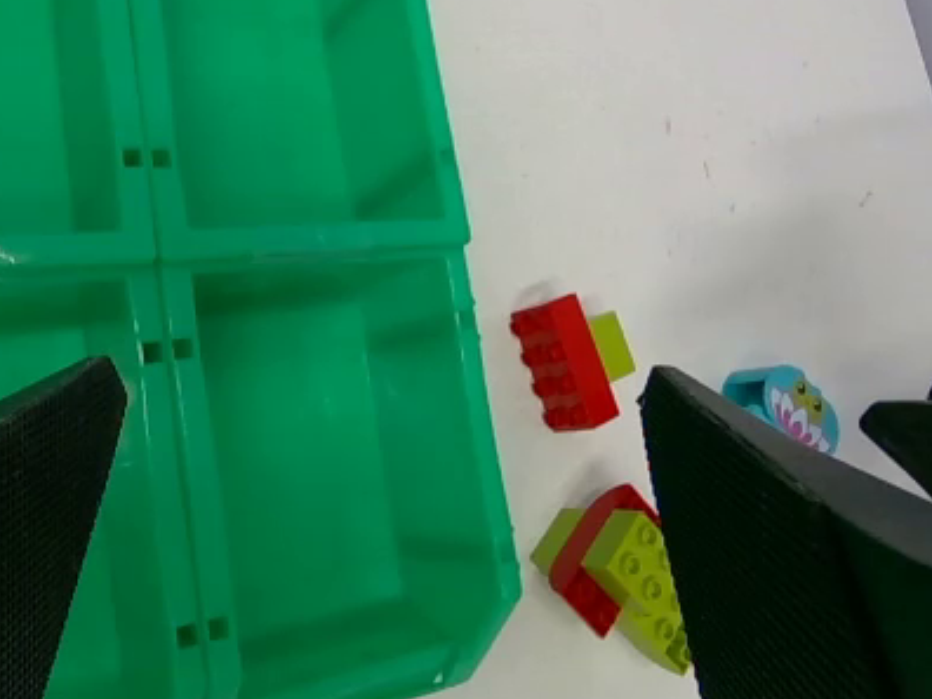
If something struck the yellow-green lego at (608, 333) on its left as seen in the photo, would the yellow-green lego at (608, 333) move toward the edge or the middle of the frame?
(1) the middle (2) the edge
2
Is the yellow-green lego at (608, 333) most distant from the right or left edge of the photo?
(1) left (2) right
1
